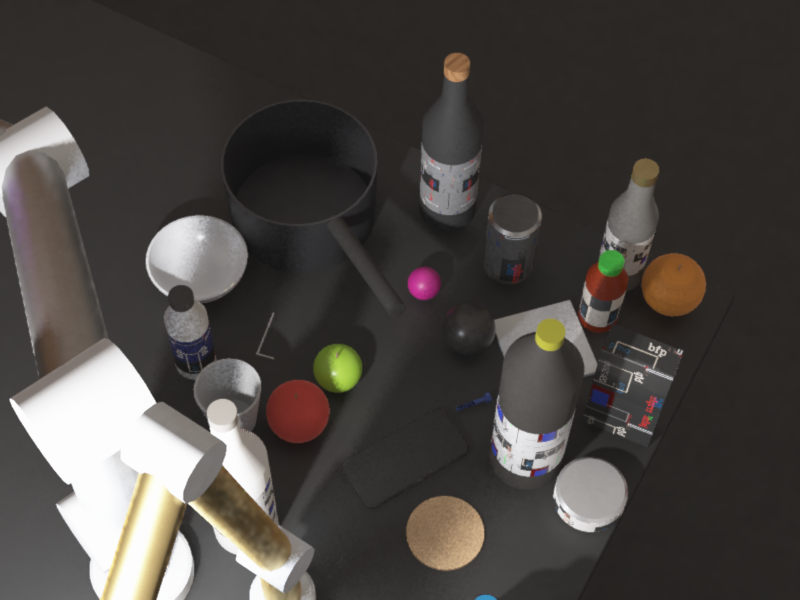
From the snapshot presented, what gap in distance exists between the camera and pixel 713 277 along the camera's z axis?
298.7 cm

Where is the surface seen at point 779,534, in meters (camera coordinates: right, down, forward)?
(0.712, 0.440, 2.698)

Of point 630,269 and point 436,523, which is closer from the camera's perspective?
point 436,523

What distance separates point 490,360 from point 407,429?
146mm

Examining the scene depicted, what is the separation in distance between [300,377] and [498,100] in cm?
155.3

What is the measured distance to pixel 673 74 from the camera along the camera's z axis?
3.263 m

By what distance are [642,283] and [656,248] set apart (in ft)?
3.972

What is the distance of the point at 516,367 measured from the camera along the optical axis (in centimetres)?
153.2

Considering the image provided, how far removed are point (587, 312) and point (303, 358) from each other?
364mm

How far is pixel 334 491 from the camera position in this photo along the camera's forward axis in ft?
5.671

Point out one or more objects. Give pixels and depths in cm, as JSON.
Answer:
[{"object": "can", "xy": [590, 494], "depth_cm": 169.2}, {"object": "coaster", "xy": [445, 533], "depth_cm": 169.8}]

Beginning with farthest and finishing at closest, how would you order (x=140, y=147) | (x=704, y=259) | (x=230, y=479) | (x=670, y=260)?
(x=704, y=259) > (x=140, y=147) > (x=670, y=260) > (x=230, y=479)

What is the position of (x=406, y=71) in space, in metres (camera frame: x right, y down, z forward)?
(0.015, -0.518, 3.260)

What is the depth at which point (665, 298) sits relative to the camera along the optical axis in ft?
5.927

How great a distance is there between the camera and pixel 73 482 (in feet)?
4.461

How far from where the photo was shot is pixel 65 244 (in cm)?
139.0

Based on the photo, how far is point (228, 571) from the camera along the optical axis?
1676 mm

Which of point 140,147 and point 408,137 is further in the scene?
point 408,137
